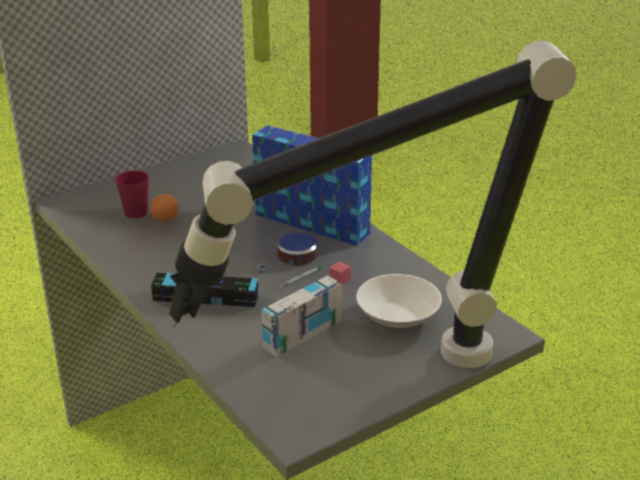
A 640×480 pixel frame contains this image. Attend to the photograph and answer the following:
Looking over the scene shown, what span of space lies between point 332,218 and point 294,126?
2.25 meters

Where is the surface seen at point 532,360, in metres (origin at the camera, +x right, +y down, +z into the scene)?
(0.626, 0.355, 2.913)

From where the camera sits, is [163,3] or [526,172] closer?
[526,172]

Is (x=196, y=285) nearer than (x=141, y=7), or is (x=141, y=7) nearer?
(x=196, y=285)

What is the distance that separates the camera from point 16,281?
10.804 ft

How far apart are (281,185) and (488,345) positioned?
1.736ft

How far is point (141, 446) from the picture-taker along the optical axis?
8.563ft

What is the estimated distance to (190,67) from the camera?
2.42m

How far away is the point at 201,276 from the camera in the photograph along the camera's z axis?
1561 millimetres

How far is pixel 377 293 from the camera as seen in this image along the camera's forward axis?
6.396ft

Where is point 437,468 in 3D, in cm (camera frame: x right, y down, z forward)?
(30.1, 58.6, 253.4)

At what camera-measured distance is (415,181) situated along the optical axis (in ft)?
12.76

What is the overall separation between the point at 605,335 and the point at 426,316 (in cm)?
136.3

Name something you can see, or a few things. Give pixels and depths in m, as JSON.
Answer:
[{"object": "bowl", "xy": [399, 300], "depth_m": 1.952}]

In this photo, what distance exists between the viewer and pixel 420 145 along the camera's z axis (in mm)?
4168

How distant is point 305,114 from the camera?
4.45m

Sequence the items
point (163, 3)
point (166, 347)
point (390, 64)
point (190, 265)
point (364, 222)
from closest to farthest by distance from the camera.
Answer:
point (190, 265) < point (166, 347) < point (364, 222) < point (163, 3) < point (390, 64)

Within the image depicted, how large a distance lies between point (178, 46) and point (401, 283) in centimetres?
85.0
